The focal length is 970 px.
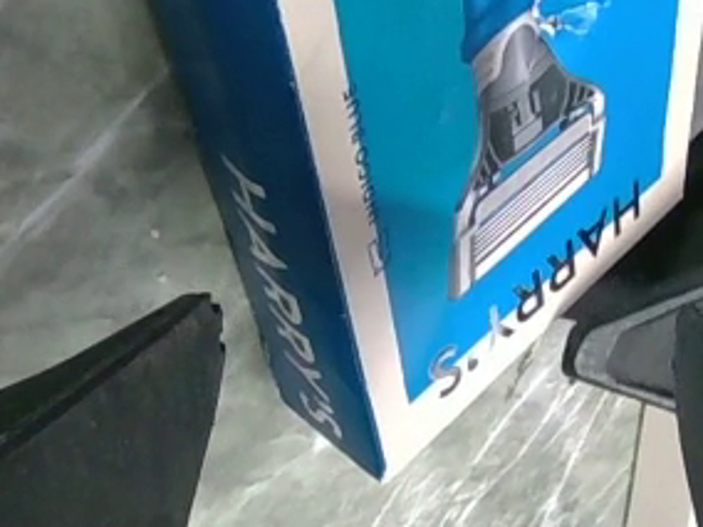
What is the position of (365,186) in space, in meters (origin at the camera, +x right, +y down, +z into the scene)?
(0.003, -0.013, 0.159)

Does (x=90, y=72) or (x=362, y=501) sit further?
(x=362, y=501)

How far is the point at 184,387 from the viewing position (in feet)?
0.45

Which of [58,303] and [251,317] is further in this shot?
[251,317]

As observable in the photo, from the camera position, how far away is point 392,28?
0.15 m

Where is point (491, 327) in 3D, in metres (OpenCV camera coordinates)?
(0.031, 0.014, 0.212)

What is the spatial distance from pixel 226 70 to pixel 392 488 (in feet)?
0.58

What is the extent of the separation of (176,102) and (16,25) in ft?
0.10

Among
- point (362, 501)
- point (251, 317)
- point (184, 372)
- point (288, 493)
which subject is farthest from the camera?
point (362, 501)

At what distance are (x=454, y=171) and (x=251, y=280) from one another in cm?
4.7

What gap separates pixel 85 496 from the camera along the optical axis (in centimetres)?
10.6

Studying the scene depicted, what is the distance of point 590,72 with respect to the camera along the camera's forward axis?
190 millimetres

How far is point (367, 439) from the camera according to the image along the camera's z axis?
200mm

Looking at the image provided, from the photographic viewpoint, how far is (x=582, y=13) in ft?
0.58

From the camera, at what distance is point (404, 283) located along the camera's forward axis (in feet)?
0.59

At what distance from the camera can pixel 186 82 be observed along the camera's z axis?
0.16 metres

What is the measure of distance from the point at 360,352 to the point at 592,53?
0.07 metres

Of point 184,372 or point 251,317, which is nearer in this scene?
point 184,372

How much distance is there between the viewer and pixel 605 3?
0.18 meters

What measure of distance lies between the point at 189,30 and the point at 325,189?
0.102ft

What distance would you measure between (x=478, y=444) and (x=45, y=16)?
0.707 feet

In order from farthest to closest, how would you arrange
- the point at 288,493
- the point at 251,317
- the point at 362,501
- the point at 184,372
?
the point at 362,501 > the point at 288,493 > the point at 251,317 > the point at 184,372

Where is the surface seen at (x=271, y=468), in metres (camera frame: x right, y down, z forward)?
(-0.019, 0.049, 0.242)
